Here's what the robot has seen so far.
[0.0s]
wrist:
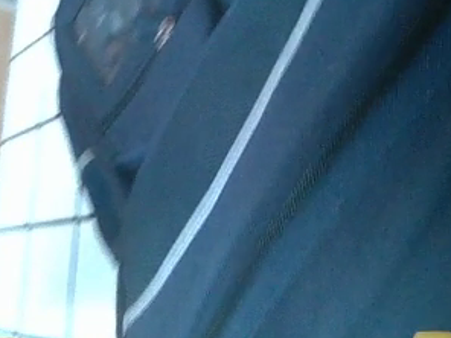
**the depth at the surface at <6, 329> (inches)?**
Approximately 22.6 in.

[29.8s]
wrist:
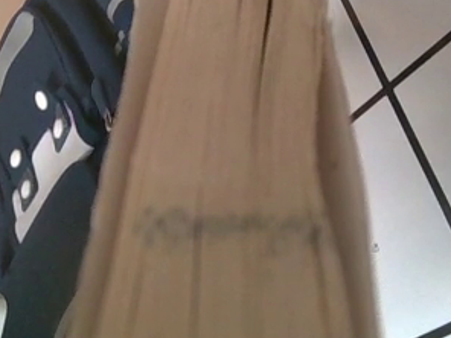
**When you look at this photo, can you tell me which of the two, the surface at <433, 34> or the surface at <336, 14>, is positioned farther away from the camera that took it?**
The surface at <336, 14>.

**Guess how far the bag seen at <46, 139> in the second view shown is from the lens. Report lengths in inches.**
Approximately 16.7 in.

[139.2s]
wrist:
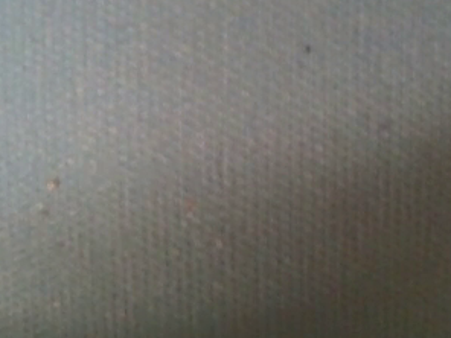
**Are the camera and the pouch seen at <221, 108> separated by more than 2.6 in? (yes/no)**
No.

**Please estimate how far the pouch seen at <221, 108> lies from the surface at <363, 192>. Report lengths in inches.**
Approximately 0.5 in.

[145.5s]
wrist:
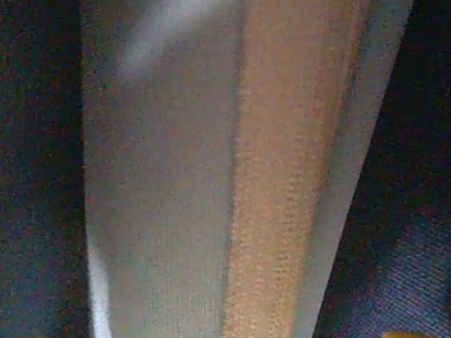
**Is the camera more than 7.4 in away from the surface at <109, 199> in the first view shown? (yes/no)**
Yes.

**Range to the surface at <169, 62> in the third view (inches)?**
Approximately 1.9 in.

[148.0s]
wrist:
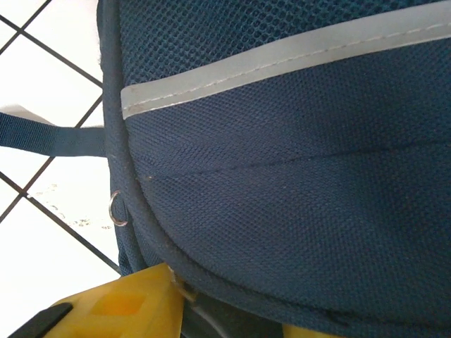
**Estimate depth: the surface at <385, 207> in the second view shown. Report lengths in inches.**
Approximately 10.1 in.

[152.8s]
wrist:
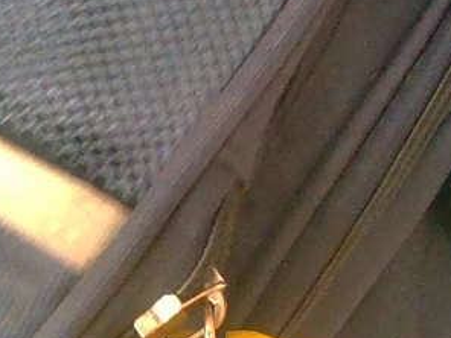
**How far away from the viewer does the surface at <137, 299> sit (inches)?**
Approximately 3.2 in.

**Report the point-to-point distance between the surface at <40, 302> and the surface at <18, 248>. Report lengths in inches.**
Approximately 0.3 in.

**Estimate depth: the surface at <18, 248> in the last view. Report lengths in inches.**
Approximately 3.1 in.

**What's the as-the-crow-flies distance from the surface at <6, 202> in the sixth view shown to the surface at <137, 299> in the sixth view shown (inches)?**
Approximately 0.9 in.

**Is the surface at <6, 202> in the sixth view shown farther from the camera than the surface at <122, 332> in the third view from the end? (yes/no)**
No.

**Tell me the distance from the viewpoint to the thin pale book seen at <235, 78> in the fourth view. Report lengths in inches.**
Approximately 3.3 in.

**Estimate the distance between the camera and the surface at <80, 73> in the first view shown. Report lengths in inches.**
Approximately 16.1 in.

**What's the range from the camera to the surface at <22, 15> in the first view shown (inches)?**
Approximately 26.9 in.

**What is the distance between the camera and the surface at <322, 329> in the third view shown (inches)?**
Approximately 2.0 in.

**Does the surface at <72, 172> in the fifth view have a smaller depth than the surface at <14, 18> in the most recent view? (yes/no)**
No.

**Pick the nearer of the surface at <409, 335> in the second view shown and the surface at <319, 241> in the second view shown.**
The surface at <319, 241> in the second view shown.

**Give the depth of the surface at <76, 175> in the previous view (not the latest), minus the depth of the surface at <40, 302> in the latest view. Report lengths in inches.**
4.9 in.

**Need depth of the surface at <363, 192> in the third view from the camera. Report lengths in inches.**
Approximately 2.0 in.

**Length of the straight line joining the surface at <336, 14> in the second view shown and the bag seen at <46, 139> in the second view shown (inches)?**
Approximately 9.0 in.

